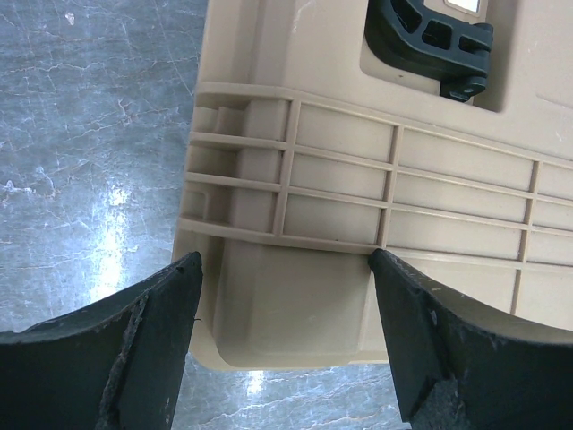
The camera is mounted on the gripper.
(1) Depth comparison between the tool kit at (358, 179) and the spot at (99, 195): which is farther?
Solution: The spot at (99, 195)
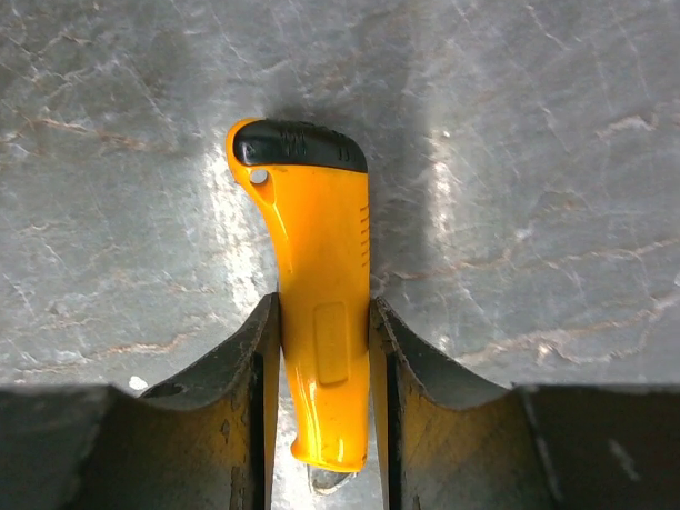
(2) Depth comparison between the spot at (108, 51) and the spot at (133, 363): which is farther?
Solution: The spot at (133, 363)
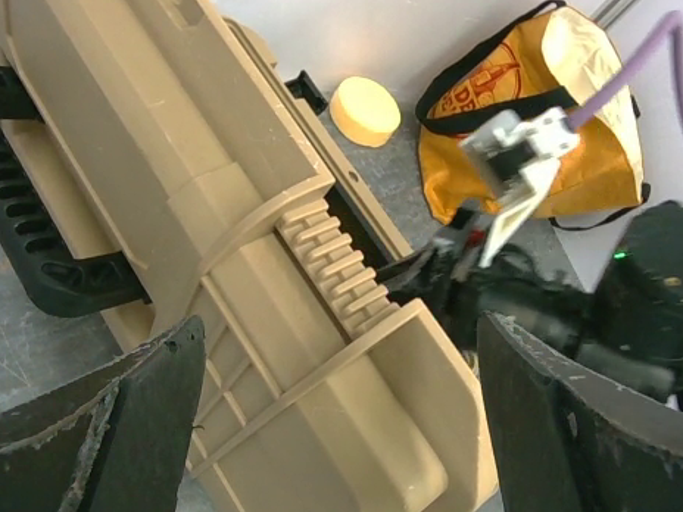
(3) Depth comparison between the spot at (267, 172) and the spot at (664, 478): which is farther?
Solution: The spot at (267, 172)
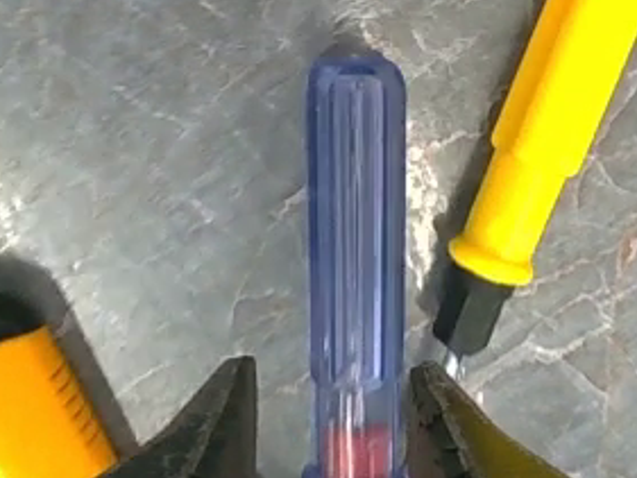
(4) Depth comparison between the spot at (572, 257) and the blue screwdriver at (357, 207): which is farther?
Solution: The spot at (572, 257)
